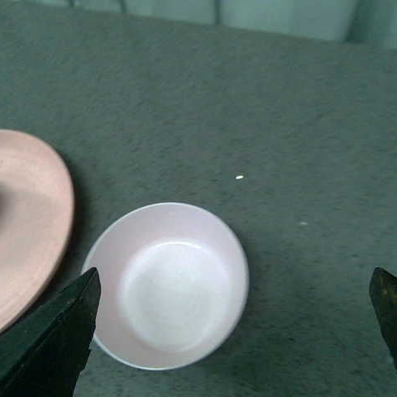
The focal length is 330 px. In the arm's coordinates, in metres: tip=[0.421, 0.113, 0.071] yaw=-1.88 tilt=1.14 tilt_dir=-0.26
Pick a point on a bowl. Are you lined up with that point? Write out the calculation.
Bowl: pixel (170, 284)
Spot straight below the gripper: (238, 368)
Error right in the image ≈ -0.052 m
Error up in the image ≈ 0.063 m
Image right, in the arm's axes = (cos(yaw), sin(yaw)) = (cos(-1.88), sin(-1.88)) = (-0.304, -0.953)
Image up, in the arm's axes = (-sin(yaw), cos(yaw)) = (0.953, -0.304)
Move = error right × image right + error up × image up = -0.052 × (-0.304, -0.953) + 0.063 × (0.953, -0.304) = (0.076, 0.030) m
New position = tip + move = (0.421, 0.113) + (0.076, 0.030) = (0.497, 0.143) m
Length of the move = √(0.076² + 0.030²) = 0.082 m
Lined up (within 0.02 m)? 0.082 ≥ 0.02, so no
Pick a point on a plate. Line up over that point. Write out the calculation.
Plate: pixel (10, 239)
Spot straight below the gripper: (238, 368)
Error right in the image ≈ -0.207 m
Error up in the image ≈ 0.109 m
Image right, in the arm's axes = (cos(yaw), sin(yaw)) = (cos(-1.88), sin(-1.88)) = (-0.304, -0.953)
Image up, in the arm's axes = (-sin(yaw), cos(yaw)) = (0.953, -0.304)
Move = error right × image right + error up × image up = -0.207 × (-0.304, -0.953) + 0.109 × (0.953, -0.304) = (0.167, 0.164) m
New position = tip + move = (0.421, 0.113) + (0.167, 0.164) = (0.588, 0.277) m
Length of the move = √(0.167² + 0.164²) = 0.234 m
Lined up to begin with (within 0.02 m)? 0.234 ≥ 0.02, so no
